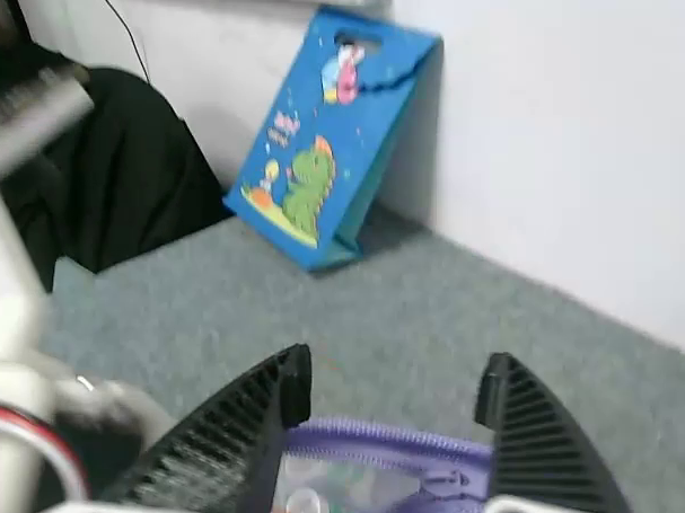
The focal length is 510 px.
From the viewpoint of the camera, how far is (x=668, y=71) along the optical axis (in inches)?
14.01

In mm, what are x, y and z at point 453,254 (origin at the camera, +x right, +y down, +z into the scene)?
(123, -3, 562)

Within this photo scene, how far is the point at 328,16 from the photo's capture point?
1.950ft

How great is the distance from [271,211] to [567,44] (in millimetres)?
348

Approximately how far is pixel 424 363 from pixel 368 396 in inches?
2.30

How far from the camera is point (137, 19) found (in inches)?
41.85

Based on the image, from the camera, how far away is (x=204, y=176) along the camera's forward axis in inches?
29.50

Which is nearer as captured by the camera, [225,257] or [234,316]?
[234,316]

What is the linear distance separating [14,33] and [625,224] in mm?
2098

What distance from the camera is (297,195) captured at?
1.900 feet

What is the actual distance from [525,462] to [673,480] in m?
0.33

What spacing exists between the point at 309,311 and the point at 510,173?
0.780ft

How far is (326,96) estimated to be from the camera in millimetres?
572

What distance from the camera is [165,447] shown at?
8.8 cm

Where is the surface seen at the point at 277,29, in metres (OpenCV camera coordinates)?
(-0.089, -0.310, 0.705)

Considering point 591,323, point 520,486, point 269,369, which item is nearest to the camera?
point 520,486

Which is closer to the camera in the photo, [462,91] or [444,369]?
[444,369]

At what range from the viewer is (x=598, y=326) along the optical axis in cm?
45.0

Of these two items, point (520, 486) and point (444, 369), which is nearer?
point (520, 486)

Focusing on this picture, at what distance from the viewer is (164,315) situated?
0.51m

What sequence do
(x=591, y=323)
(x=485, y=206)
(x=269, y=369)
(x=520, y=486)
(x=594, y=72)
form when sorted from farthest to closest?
(x=485, y=206) > (x=591, y=323) > (x=594, y=72) > (x=269, y=369) > (x=520, y=486)

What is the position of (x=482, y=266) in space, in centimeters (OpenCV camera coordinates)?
(14.9, 1.1, 53.7)

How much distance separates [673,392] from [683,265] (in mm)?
100
